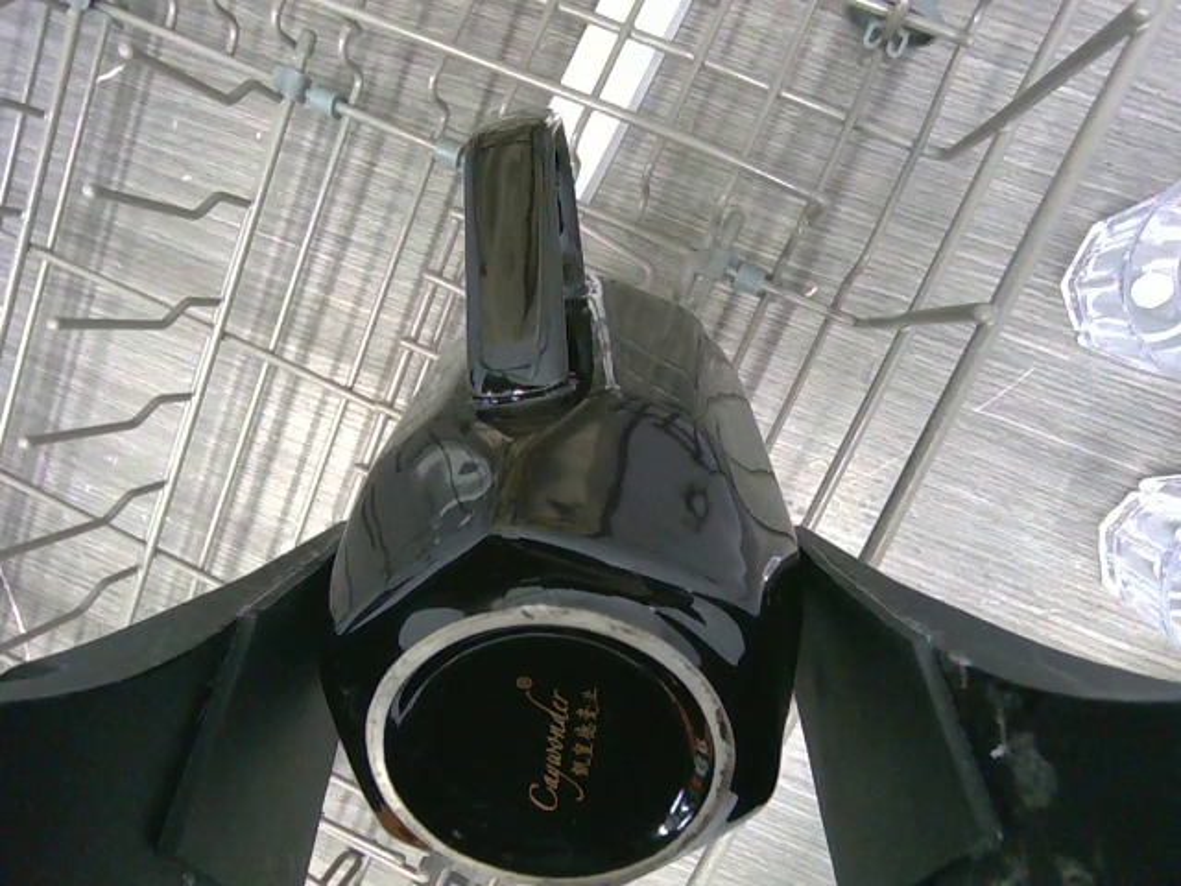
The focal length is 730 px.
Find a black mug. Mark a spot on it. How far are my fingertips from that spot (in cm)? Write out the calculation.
Where the fingertips would meet: pixel (569, 538), depth ≈ 14.9 cm
Black mug: pixel (560, 663), depth ≈ 8.7 cm
Ahead = object depth - fingertip depth = 8.7 - 14.9 = -6.2 cm
Right of the fingertips ≈ 0.0 cm
Down from the fingertips ≈ 0.8 cm
Distance = √(ahead² + right² + down²) = √((-6.2)² + 0.0² + 0.8²) = 6.3 cm
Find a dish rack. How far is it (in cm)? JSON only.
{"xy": [218, 120], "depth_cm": 33.5}
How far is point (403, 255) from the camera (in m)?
0.332
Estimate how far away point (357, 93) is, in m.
0.320
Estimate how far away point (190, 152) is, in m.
0.339
